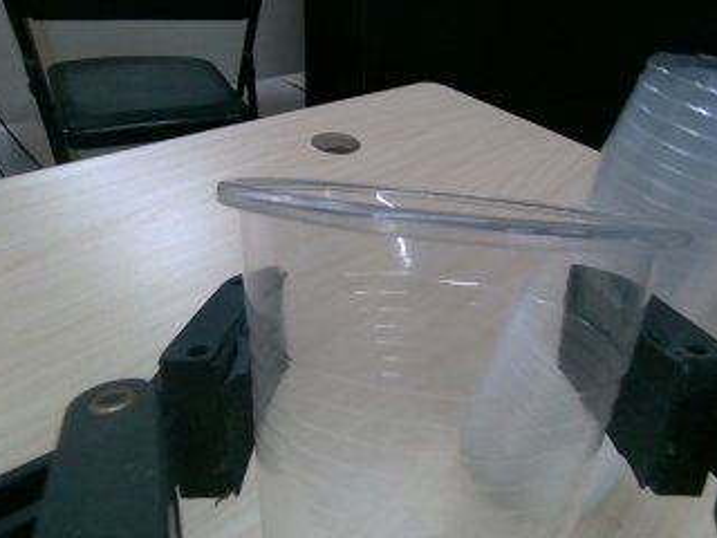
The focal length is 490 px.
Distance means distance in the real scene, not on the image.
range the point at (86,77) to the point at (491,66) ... 0.987 meters.
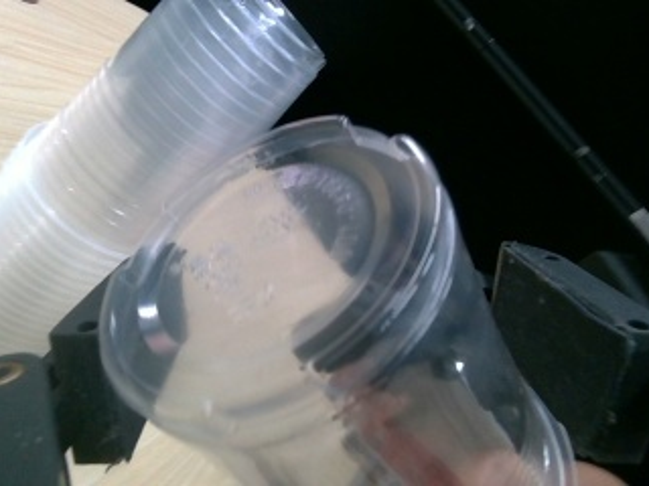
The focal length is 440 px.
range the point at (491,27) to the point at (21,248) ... 1.109 meters.
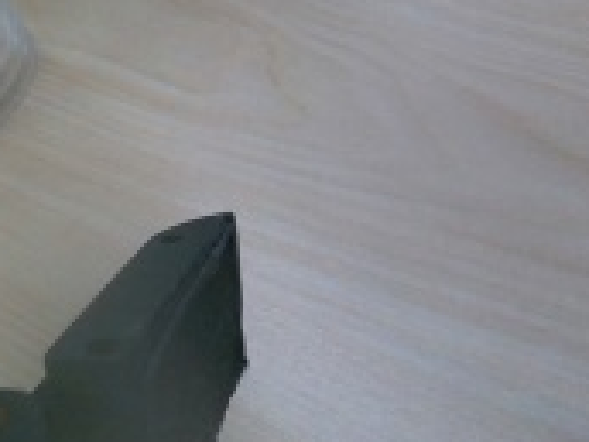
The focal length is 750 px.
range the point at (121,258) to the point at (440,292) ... 0.073 meters.
